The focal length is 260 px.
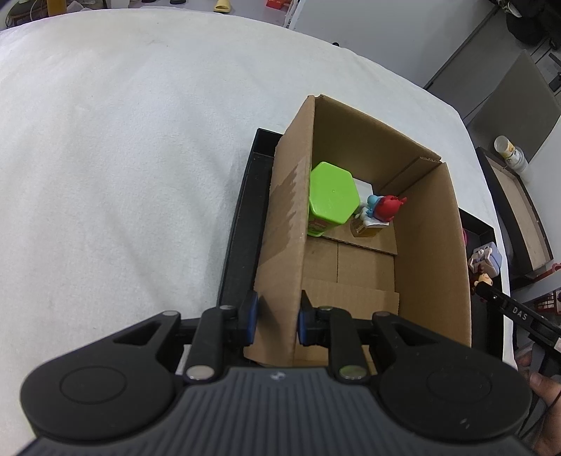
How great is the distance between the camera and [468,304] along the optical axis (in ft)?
0.52

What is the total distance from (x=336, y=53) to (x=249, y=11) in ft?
4.56

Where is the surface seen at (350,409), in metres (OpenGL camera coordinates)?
(0.015, -0.037, -0.045)

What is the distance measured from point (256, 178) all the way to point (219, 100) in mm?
125

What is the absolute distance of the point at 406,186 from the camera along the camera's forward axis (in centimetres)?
25.6

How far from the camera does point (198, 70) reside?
0.30 m

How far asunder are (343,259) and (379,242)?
48 millimetres

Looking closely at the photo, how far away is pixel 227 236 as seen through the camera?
0.22 meters

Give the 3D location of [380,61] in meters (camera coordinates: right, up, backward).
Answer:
(0.591, 1.004, -1.180)

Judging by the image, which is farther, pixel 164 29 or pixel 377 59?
pixel 377 59

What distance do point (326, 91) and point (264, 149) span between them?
0.619ft

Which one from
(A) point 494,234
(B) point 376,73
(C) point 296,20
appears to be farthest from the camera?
(C) point 296,20

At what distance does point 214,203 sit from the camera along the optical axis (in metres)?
0.23

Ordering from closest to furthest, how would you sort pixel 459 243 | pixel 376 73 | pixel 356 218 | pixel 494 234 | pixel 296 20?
pixel 459 243, pixel 356 218, pixel 494 234, pixel 376 73, pixel 296 20

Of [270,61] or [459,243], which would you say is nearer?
[459,243]

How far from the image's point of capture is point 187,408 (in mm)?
44

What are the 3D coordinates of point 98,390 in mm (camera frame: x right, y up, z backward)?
(-42, -37, -43)

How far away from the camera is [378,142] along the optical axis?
0.21 meters

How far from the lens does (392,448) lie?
34 millimetres

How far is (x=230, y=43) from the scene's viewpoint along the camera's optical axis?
1.128 feet

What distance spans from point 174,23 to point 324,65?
292 millimetres

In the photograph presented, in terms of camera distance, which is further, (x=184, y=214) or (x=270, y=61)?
(x=270, y=61)

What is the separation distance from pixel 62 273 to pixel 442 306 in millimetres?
319
